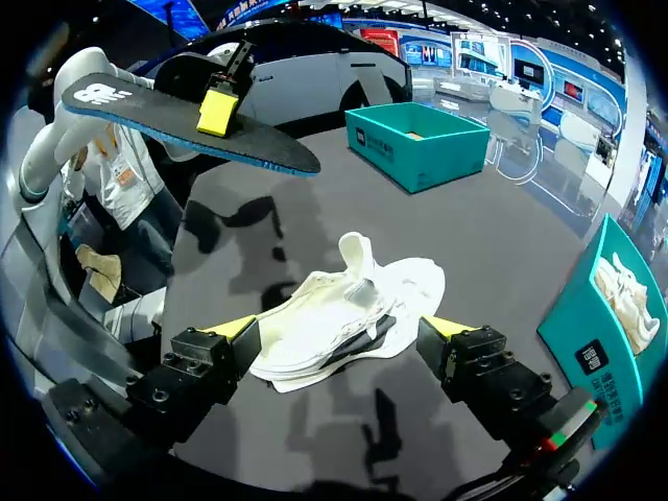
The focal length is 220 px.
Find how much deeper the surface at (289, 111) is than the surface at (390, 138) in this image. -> 171.1 cm
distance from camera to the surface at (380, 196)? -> 51.2 cm
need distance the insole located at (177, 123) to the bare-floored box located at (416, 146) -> 43.4 cm
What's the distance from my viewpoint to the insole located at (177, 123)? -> 10.1 cm
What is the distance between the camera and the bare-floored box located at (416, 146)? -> 41.8 cm
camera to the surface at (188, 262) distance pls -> 43.0 cm
